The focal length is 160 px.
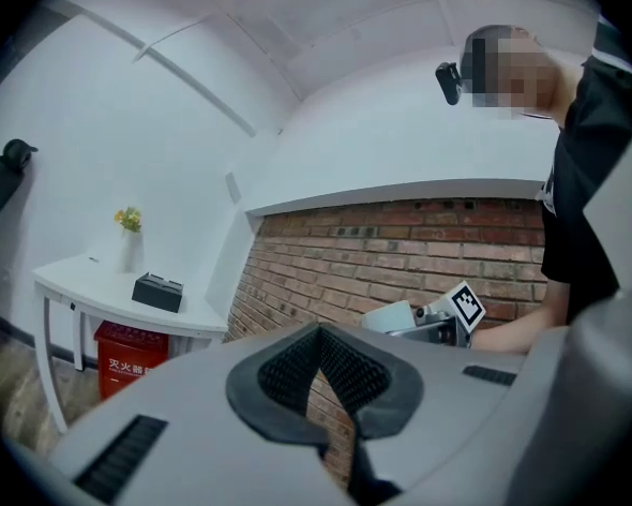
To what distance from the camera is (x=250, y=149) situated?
102.1 cm

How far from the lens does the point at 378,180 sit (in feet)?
1.70

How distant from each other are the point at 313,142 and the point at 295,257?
71.0cm

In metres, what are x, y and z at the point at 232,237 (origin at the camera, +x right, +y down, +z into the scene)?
(-0.560, -0.103, 1.020)

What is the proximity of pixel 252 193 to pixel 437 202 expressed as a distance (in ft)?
3.63

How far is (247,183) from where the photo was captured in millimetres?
1049

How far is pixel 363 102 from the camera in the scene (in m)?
0.74

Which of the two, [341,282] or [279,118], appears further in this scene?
[279,118]

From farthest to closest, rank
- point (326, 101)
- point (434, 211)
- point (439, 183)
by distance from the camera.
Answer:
point (326, 101) → point (434, 211) → point (439, 183)

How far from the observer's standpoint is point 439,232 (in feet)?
1.50

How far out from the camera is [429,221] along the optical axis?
1.604ft

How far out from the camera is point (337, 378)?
0.279 ft

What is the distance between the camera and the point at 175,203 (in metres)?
0.82

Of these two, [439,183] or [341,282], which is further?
[341,282]

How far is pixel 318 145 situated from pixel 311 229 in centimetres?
50.0

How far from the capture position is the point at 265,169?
1126mm

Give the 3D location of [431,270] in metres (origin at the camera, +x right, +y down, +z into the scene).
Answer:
(0.364, 0.058, 0.446)

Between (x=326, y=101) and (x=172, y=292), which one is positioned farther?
(x=326, y=101)

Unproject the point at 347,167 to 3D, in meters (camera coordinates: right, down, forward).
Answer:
(0.133, -0.360, 0.625)

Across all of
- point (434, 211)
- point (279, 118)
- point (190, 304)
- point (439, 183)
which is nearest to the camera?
point (439, 183)

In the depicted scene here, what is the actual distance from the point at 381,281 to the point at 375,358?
1.684ft

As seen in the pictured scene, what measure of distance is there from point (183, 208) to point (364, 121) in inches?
47.00

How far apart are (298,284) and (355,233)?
35.0 centimetres
